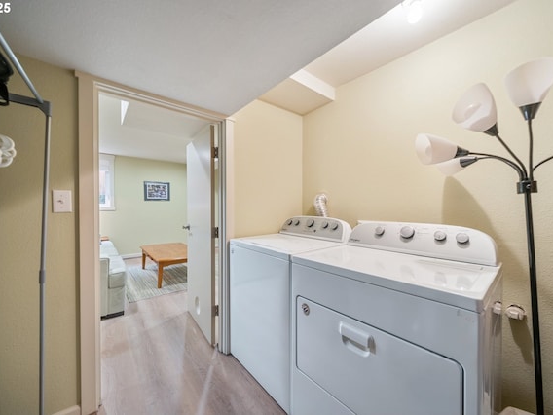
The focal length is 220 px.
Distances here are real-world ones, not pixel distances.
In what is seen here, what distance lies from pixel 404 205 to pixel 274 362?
137 centimetres

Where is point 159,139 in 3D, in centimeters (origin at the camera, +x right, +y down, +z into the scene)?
(-192, -111, 355)

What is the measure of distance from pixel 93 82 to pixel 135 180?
434 cm

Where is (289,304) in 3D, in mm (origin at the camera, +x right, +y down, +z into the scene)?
(73, 530, 1176)

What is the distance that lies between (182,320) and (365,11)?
9.12 ft

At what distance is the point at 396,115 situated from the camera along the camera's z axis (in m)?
1.60

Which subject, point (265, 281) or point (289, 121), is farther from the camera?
point (289, 121)

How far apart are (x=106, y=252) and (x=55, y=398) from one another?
7.67 feet

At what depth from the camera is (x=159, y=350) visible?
5.97 ft

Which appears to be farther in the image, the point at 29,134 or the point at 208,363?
the point at 208,363

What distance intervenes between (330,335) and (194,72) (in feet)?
4.88

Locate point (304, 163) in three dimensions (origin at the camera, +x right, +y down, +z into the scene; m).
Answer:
(0.30, -0.47, 2.27)

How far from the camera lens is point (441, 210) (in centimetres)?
139

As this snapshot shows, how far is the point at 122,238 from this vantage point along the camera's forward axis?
479 centimetres

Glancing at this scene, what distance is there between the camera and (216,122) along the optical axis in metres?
1.76

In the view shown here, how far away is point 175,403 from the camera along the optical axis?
1318 millimetres

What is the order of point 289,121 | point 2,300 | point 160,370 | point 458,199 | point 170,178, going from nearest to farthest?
point 2,300
point 458,199
point 160,370
point 289,121
point 170,178

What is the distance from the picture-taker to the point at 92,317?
1225mm

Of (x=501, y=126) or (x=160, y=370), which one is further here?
(x=160, y=370)

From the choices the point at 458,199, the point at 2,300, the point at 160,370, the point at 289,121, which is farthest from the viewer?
the point at 289,121

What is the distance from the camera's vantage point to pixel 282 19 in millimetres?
853

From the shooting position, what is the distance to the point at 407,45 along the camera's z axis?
1473 millimetres

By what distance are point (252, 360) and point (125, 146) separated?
4.26 meters
